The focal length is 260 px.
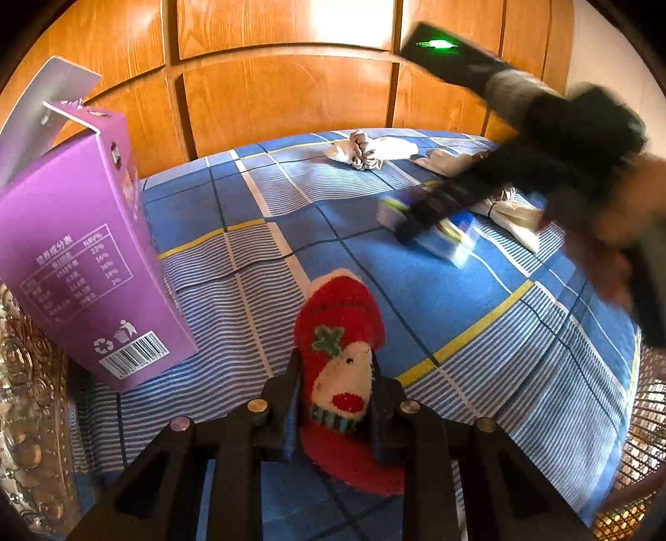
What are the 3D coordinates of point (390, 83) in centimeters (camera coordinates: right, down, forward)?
(11.7, -40.7, 36.8)

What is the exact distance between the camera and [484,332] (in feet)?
0.459

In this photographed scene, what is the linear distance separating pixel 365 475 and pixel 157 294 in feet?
0.352

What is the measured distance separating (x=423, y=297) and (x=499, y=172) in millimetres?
92

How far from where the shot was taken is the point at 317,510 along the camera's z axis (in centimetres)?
7.8

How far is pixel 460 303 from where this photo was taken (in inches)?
6.10

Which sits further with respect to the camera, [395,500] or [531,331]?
[531,331]

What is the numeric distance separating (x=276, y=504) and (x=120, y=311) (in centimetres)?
10.4

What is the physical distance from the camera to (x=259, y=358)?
0.417 feet

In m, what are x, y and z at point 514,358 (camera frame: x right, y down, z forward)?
(0.115, 0.042, 0.126)

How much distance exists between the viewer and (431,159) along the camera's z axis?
11.16 inches

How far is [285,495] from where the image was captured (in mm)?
82

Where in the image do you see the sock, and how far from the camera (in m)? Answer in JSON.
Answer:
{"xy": [339, 333], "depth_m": 0.100}

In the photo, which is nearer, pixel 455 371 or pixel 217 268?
pixel 455 371

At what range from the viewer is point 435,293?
160mm

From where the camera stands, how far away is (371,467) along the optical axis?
7.5 cm

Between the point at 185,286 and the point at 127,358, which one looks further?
the point at 185,286

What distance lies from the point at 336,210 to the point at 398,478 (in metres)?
0.199

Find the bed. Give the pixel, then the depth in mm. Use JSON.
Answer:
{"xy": [478, 292], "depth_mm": 162}

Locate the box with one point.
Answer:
(84, 266)
